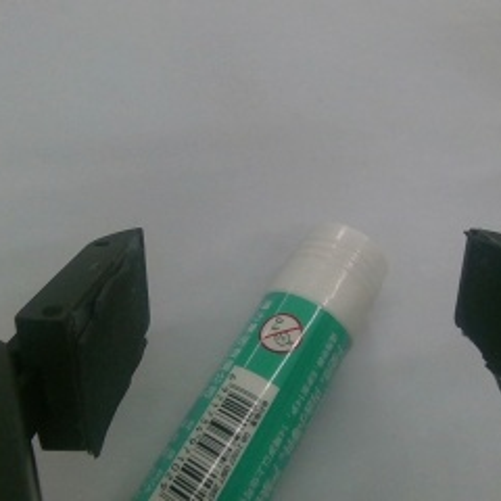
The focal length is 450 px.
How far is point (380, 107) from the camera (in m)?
0.185
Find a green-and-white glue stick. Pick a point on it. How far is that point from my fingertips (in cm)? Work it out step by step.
Where the fingertips would meet: at (297, 258), depth ≈ 11.2 cm
Green-and-white glue stick: at (274, 366), depth ≈ 10.0 cm
Ahead = object depth - fingertip depth = 10.0 - 11.2 = -1.2 cm
Right of the fingertips ≈ -0.6 cm
Down from the fingertips ≈ 2.4 cm
Straight-line distance = √(ahead² + right² + down²) = √((-1.2)² + (-0.6)² + 2.4²) = 2.7 cm
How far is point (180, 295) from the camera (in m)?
0.132
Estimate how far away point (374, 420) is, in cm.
12.2
